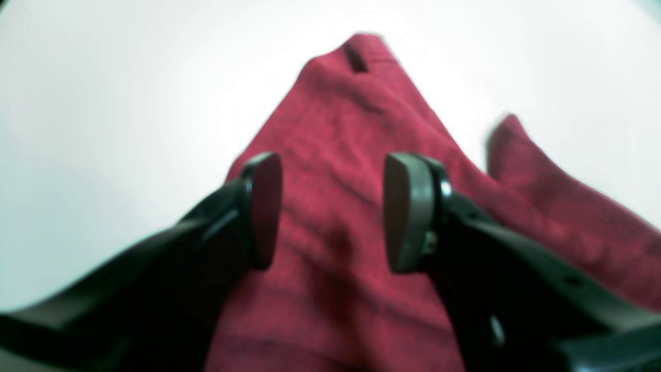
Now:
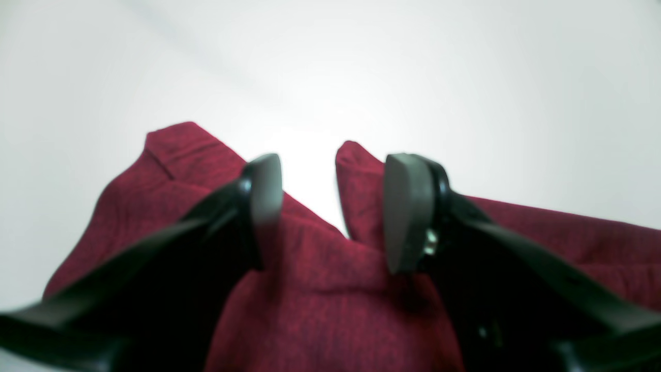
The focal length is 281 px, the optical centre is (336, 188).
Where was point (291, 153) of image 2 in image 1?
[466, 121]
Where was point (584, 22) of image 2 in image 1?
out of view
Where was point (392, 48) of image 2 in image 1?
[549, 59]
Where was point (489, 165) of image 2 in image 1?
[606, 174]
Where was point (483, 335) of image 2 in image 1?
on the gripper
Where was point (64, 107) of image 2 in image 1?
[283, 24]
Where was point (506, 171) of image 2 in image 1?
[617, 182]
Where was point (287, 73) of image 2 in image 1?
[467, 54]
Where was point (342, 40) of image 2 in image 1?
[512, 39]
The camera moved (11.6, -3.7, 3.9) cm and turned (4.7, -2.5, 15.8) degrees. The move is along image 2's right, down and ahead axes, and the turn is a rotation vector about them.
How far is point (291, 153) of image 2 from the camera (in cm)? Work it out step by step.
Same point in image 1: (466, 121)
Lens distortion: small
Corrected for the turn = (466, 121) rotated by (-4.7, 2.5, -15.8) degrees = (458, 109)
Shift in x = 458 − 291 = 167 px
Pixels from centre = 458 − 336 = 122 px
Depth = (focal length × move right − pixels from centre × move ahead) / shift = (281 × 11.6 − 122 × 3.9) / 167 = (3259.6 − 475.8) / 167 = 2783.8 / 167 = 16.7 cm
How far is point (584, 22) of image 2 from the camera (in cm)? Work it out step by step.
Same point in image 1: out of view, so can't triangulate
Depth ≈ 21.0 cm
